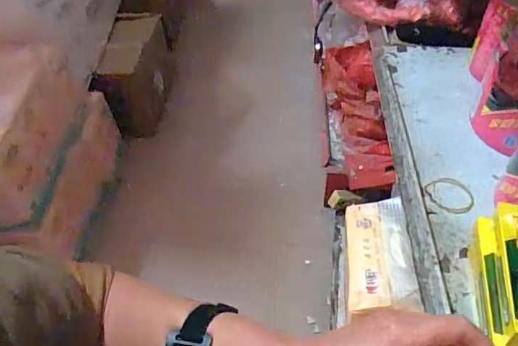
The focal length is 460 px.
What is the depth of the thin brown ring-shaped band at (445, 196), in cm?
56.6
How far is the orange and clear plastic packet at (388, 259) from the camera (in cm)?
67.8
